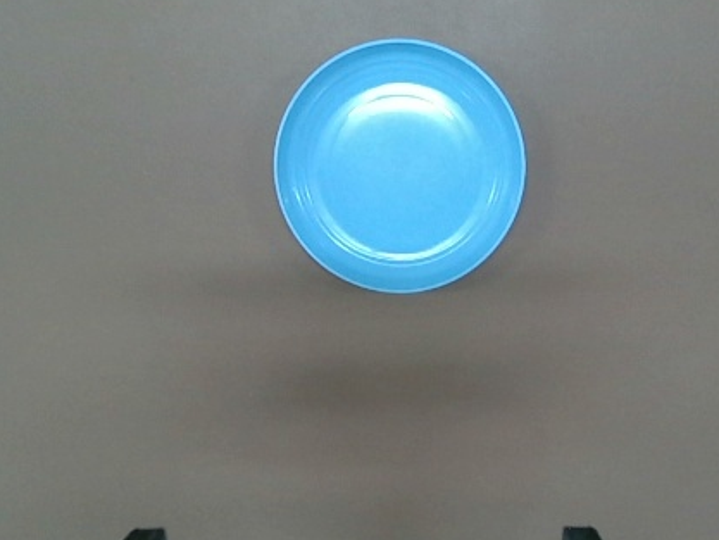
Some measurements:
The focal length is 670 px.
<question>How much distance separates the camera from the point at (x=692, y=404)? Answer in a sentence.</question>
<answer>The z-distance from the camera to the point at (x=692, y=404) is 0.576 meters.</answer>
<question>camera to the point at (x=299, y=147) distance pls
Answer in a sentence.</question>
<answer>The depth of the point at (x=299, y=147) is 0.540 meters.</answer>
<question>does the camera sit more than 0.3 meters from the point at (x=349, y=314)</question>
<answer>Yes.</answer>
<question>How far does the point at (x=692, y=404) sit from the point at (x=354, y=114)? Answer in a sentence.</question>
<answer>The vector from the point at (x=354, y=114) to the point at (x=692, y=404) has a length of 0.391 meters.</answer>
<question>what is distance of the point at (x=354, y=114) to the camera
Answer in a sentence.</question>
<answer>The point at (x=354, y=114) appears at a camera distance of 0.540 meters.</answer>
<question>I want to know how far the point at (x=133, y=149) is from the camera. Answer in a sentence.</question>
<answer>The scene depth at the point at (x=133, y=149) is 0.561 meters.</answer>
